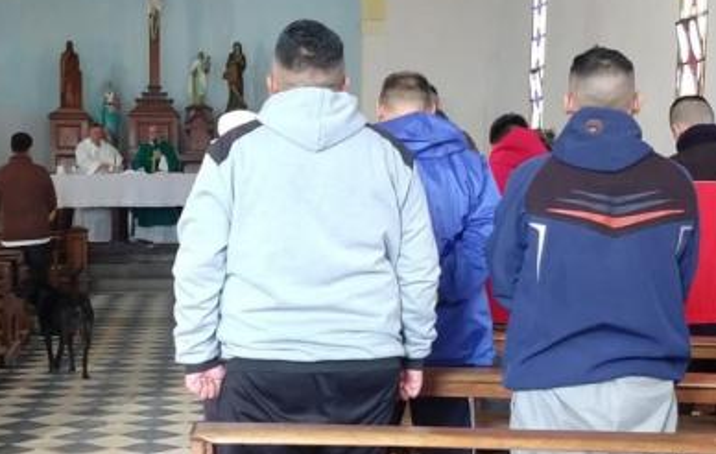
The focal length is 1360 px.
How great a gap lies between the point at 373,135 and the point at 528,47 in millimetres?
12395

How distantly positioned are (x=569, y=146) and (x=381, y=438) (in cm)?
95

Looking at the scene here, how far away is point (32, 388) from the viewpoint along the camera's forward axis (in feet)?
30.3

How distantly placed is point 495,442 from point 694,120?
10.4 feet

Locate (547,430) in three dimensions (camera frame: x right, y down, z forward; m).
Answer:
(0.43, 0.47, 3.13)

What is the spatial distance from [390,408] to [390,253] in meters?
0.41

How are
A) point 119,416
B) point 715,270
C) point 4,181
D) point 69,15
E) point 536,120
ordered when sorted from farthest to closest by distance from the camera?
point 69,15 → point 536,120 → point 4,181 → point 119,416 → point 715,270

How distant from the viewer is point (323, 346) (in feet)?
11.2

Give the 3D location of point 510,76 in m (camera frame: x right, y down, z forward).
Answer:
(1.79, -1.77, 16.34)

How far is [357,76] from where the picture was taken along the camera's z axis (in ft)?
57.9

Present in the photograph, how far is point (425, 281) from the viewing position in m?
3.54

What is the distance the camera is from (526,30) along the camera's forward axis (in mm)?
15703

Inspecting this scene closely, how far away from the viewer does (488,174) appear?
4271mm

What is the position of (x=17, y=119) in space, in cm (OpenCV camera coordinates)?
(-450, -143, 1782)

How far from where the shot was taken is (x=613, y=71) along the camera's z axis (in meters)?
3.59

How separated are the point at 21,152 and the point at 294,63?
25.3ft

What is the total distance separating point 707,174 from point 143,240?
12.5 m

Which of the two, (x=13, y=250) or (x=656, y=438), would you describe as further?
(x=13, y=250)

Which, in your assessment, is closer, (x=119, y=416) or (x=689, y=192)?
(x=689, y=192)

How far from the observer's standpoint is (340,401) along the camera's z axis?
345 cm

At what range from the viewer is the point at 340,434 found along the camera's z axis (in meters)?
3.08

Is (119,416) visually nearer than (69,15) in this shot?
Yes

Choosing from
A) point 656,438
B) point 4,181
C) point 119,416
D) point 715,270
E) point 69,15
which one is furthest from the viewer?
point 69,15
